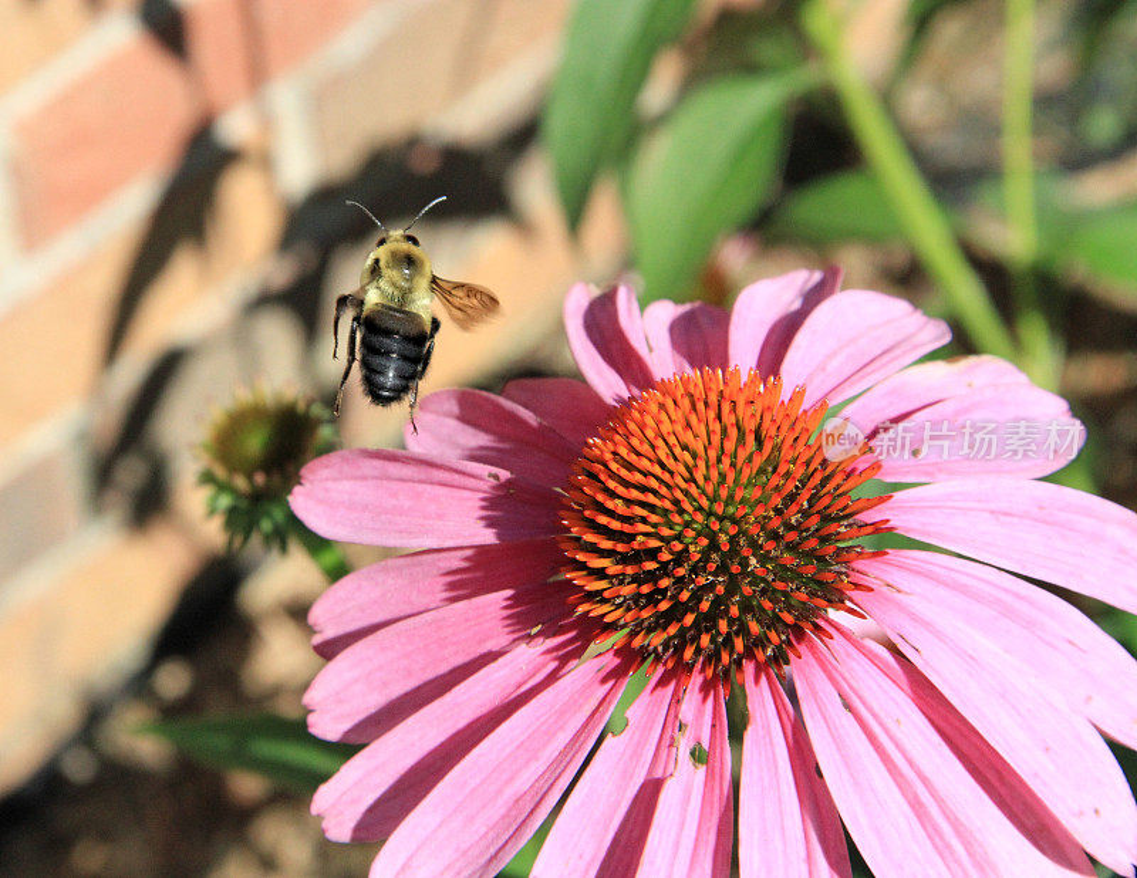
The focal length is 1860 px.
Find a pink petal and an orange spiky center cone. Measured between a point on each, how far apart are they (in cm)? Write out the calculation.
Pink petal: pixel (917, 777), depth ~ 16.0 cm
Orange spiky center cone: pixel (715, 522), depth ~ 17.3 cm
Offset in the image plane ~ 2.7 cm
Depth offset = 17.3 - 16.0 = 1.3 cm
Straight-line distance = sqrt(offset in the image plane**2 + depth offset**2) = sqrt(2.7**2 + 1.3**2) = 3.0 cm
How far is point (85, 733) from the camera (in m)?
0.31
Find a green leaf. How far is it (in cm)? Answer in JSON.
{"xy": [704, 176], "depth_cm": 26.5}
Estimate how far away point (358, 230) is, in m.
0.30
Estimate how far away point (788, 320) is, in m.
0.18
